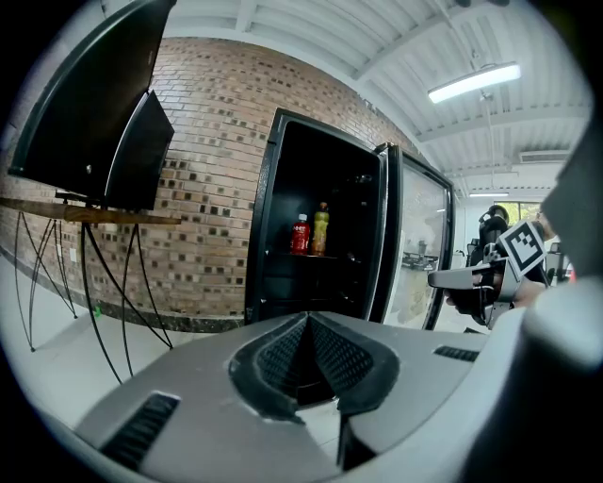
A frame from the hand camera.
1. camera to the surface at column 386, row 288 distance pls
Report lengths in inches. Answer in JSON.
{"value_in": 15.3}
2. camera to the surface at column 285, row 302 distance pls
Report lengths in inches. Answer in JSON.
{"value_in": 25.4}
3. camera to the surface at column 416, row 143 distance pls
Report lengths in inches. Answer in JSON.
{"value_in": 78.5}
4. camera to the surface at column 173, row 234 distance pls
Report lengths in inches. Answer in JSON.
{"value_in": 26.4}
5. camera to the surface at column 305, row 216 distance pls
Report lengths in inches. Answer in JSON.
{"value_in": 21.4}
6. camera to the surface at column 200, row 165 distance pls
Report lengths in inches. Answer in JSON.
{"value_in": 28.0}
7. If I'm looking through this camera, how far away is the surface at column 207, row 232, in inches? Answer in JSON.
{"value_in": 30.1}
